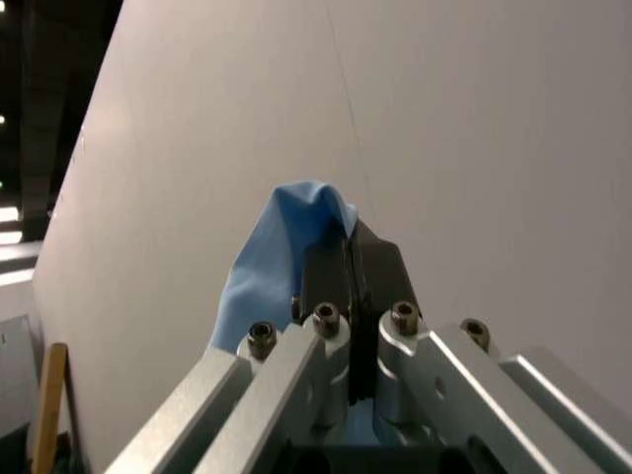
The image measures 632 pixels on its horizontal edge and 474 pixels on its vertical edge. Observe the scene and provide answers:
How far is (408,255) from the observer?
1.853 feet

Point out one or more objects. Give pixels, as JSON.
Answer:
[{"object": "blue shirt", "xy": [277, 248]}, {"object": "wall", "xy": [493, 148]}]
